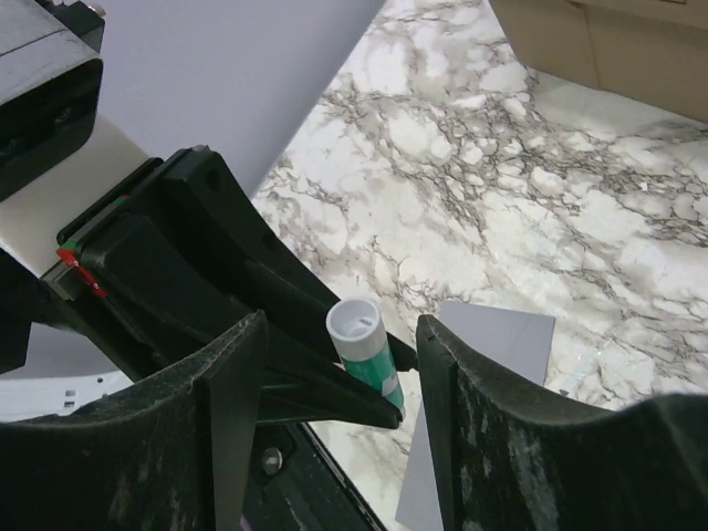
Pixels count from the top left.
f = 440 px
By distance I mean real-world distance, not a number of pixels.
spatial distance the spot at pixel (153, 123) to the spot at pixel (172, 252):
0.540 m
camera depth of the spot at pixel (172, 252):
0.141 m
deeper object, the spot at pixel (23, 306) vs the spot at pixel (217, 27):
The spot at pixel (217, 27)
the spot at pixel (153, 123) or the spot at pixel (17, 342) farther away:
The spot at pixel (153, 123)
